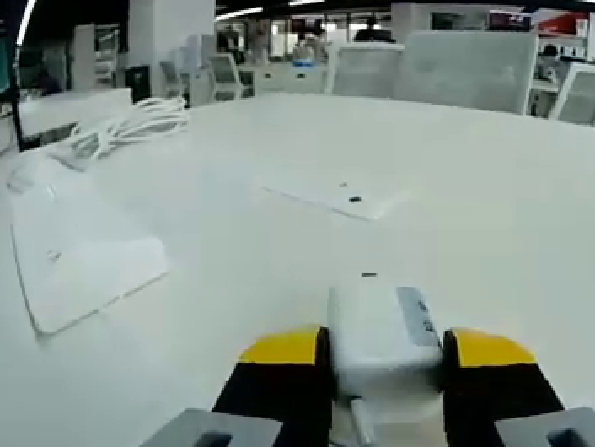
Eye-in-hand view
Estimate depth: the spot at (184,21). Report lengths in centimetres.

380.4

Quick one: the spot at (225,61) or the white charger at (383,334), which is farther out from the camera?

spot at (225,61)

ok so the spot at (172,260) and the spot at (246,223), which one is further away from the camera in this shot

spot at (246,223)

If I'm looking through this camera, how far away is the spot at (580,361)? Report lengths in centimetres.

11.3

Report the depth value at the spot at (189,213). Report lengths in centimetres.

29.1

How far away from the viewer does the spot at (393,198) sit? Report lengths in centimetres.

29.5

